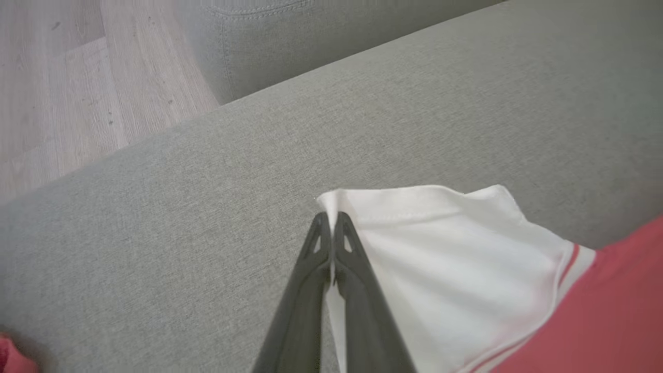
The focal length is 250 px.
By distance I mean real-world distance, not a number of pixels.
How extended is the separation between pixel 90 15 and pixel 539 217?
1.256 m

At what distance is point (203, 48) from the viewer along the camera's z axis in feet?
1.178

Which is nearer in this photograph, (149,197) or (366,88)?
(149,197)

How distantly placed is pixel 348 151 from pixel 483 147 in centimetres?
10.6

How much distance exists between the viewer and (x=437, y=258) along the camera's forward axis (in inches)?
5.64

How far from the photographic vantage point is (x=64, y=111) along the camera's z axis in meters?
0.655

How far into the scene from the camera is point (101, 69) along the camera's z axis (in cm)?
69.9

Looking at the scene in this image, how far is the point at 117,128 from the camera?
0.642 metres

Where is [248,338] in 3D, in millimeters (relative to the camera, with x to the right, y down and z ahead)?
(-51, 88, 156)

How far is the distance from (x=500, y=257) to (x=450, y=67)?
18.0cm

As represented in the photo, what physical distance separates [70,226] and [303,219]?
0.604ft

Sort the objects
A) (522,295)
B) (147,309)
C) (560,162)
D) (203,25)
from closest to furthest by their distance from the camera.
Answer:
(522,295) < (147,309) < (560,162) < (203,25)

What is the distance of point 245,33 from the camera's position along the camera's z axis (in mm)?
326

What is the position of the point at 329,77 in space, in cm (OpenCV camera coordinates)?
(-0.2, -11.6, 24.3)

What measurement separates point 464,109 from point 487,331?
169 millimetres

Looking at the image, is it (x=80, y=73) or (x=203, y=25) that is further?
(x=80, y=73)

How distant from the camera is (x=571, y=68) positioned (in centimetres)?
22.9

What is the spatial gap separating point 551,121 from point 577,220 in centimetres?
8.6

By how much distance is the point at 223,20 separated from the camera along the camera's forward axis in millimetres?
321

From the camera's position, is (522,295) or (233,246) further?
(233,246)

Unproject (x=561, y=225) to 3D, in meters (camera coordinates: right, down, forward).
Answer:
(0.165, 0.020, 0.176)

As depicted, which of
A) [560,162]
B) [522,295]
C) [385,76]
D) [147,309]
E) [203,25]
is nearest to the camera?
[522,295]

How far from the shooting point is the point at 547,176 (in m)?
0.187
